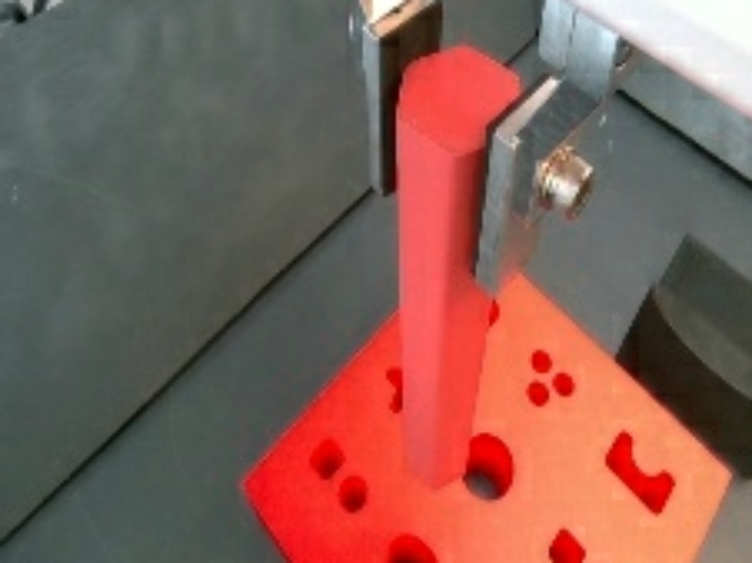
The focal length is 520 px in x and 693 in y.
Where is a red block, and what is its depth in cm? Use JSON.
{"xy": [447, 101], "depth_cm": 13.1}
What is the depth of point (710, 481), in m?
0.339
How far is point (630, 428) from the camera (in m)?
0.354
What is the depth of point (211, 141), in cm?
41.6
